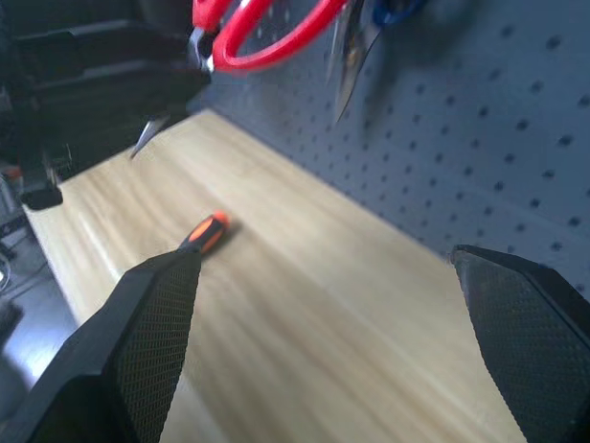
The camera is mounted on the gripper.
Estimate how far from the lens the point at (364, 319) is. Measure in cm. 33
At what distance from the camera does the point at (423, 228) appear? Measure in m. 0.37
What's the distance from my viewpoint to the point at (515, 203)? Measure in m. 0.28
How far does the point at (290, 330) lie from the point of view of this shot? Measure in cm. 33
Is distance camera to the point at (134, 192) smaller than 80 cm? Yes.
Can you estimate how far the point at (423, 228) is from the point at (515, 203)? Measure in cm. 10
